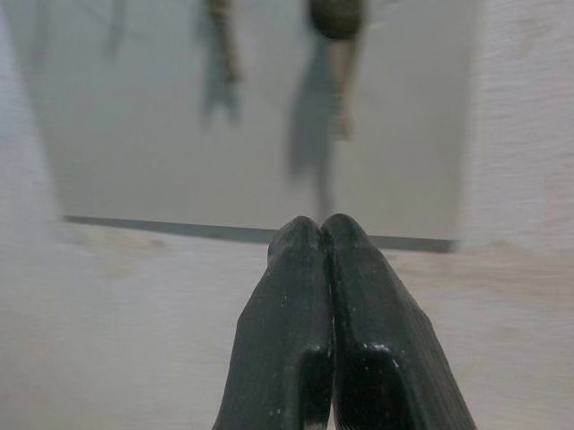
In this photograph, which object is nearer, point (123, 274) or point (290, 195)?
point (290, 195)

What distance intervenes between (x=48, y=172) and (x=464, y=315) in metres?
0.290

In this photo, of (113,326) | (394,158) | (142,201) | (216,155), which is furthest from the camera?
(113,326)

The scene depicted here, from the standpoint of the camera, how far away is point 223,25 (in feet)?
0.585

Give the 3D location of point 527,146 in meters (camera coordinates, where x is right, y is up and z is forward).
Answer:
(0.111, 0.029, 0.165)

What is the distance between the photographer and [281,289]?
0.215 feet

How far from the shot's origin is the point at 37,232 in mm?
287

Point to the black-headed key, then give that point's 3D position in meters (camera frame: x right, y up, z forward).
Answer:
(336, 27), at (0.022, 0.082, 0.161)

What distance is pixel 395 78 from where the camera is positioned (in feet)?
0.541

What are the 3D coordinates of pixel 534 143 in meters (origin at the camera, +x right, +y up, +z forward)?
(0.113, 0.030, 0.164)

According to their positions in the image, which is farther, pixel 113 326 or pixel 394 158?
pixel 113 326

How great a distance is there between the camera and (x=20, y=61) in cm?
22.8

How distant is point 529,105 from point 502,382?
16.0cm

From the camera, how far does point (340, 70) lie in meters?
0.169

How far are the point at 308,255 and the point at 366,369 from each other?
2.4cm

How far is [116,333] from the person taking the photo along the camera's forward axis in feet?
0.990

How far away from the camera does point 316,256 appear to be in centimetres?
7.5

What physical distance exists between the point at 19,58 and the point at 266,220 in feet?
0.614
